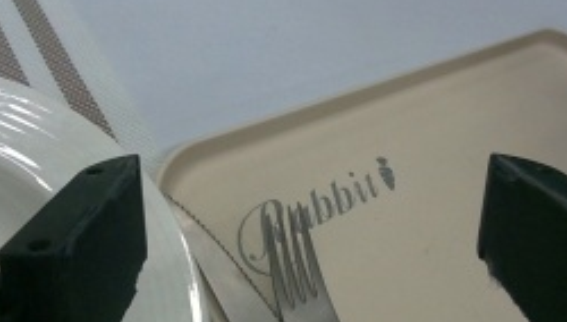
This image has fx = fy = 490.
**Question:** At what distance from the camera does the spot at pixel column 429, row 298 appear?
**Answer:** Depth: 22.9 cm.

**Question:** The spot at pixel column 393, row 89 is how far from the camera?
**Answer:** Roughly 29.9 cm from the viewpoint.

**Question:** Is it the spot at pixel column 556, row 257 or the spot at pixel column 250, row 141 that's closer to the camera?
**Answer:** The spot at pixel column 556, row 257, by the look of it.

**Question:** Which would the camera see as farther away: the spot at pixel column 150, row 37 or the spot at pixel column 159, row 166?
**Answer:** the spot at pixel column 150, row 37

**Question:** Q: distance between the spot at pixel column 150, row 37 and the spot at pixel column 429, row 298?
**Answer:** Roughly 19.7 cm.

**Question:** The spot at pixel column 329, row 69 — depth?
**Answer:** Approximately 30.4 cm.

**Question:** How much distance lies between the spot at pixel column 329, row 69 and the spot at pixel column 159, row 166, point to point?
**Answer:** About 13.0 cm apart.

